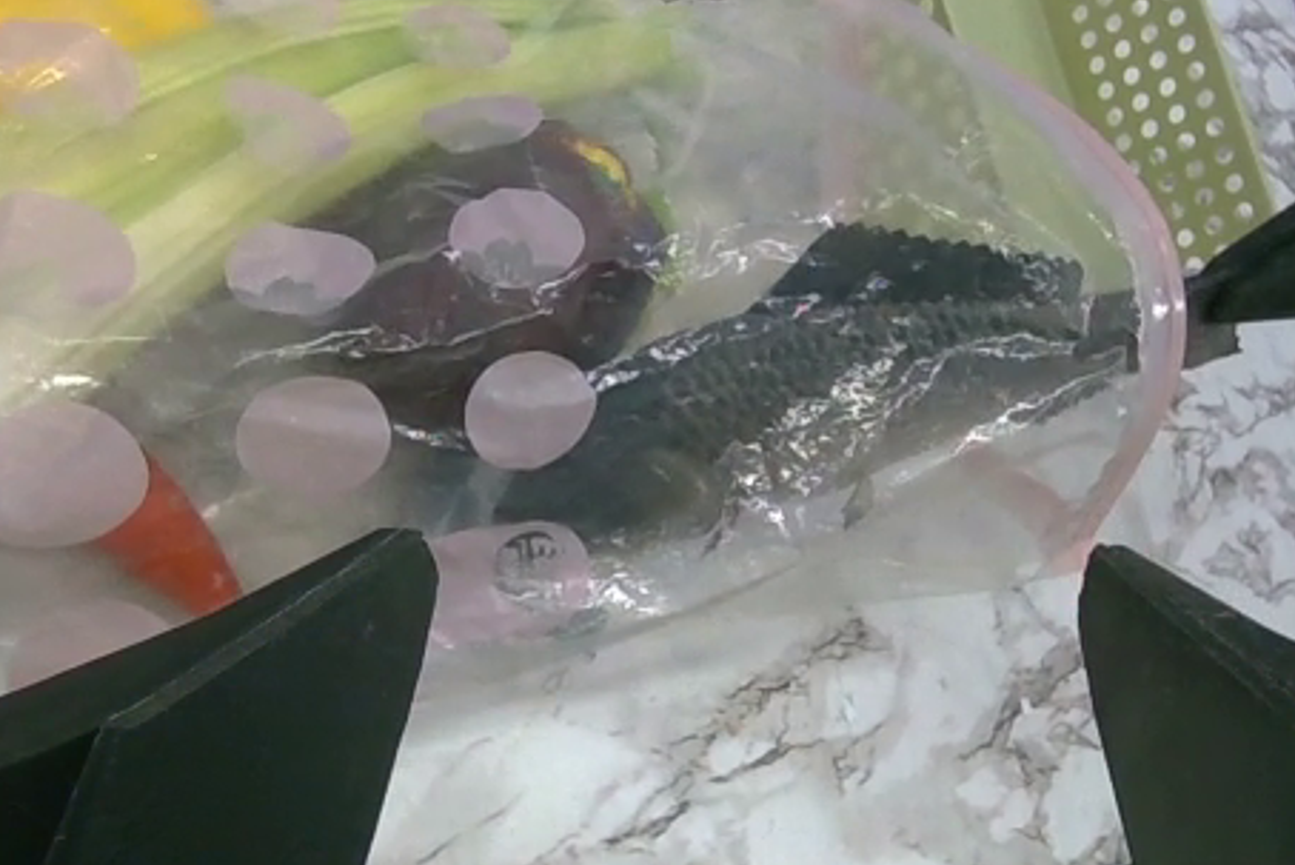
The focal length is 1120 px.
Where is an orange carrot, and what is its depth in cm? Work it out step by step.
Pixel: (166, 546)
Endpoints: (140, 577), (200, 517)
Apparent span = sqrt((200 - 140)**2 + (577 - 517)**2) = 85 px
Physical span ~ 1.6 cm
Distance from the camera = focal length * physical span / apparent span = 1120 * 1.6 / 85 = 21.1 cm
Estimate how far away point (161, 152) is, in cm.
23.5
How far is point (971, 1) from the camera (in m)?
0.56
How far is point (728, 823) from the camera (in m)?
0.35
